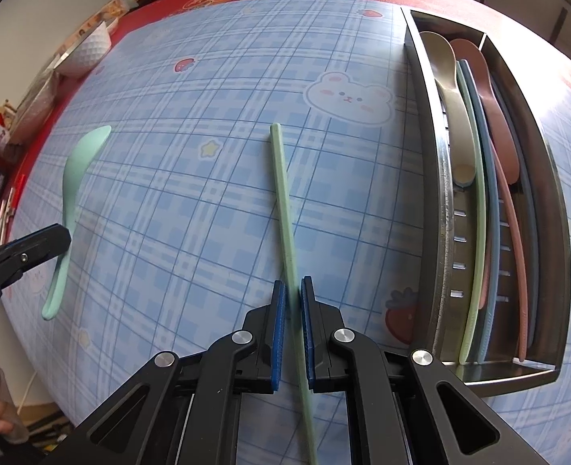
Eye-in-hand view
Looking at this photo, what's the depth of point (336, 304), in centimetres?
12 cm.

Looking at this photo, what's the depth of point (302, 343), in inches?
5 in.

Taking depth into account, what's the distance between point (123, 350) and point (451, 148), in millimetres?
249 mm.

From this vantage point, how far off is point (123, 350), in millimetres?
135 mm.

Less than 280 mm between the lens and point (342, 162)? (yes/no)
Yes.

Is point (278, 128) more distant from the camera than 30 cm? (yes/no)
No.

